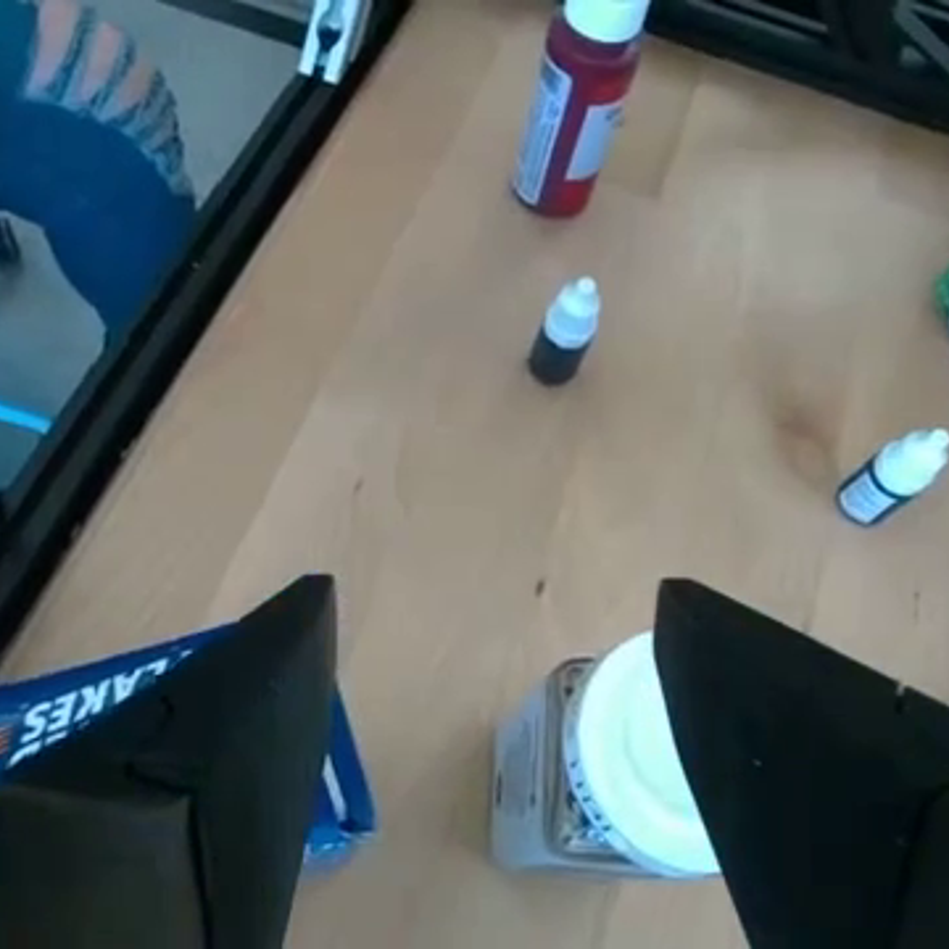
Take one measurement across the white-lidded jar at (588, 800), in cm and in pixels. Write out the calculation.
Physical span ≈ 4.3 cm
Opposite edges: (551, 671), (610, 874)
Apparent span = sqrt((610 - 551)^2 + (874 - 671)^2) = 211 px
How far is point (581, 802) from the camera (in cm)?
16.3
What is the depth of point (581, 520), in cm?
29.8
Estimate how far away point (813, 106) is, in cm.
40.9
